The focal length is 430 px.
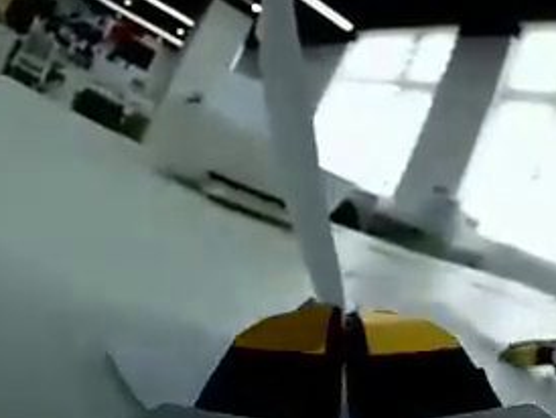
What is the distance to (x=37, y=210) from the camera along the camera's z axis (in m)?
0.309

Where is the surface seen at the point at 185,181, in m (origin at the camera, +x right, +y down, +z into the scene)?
(-0.189, -0.051, 0.863)

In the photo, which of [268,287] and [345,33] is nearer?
[268,287]

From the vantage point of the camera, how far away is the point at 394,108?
3944mm

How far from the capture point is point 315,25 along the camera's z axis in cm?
520.4

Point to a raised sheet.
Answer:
[287, 55]

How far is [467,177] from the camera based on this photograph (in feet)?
9.859

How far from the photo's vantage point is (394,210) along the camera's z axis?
9.608 ft

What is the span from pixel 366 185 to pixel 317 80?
2.009m

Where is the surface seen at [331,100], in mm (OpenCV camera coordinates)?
(626, -1264, 4855)

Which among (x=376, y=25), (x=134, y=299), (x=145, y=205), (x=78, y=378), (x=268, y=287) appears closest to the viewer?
(x=78, y=378)

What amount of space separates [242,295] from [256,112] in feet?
2.813

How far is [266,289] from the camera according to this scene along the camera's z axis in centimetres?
42.4

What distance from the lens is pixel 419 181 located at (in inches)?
134.20

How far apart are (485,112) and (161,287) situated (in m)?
3.300

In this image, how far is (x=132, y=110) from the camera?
150.21 inches

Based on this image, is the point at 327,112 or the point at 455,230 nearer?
the point at 455,230

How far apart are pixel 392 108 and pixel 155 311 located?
158.40 inches
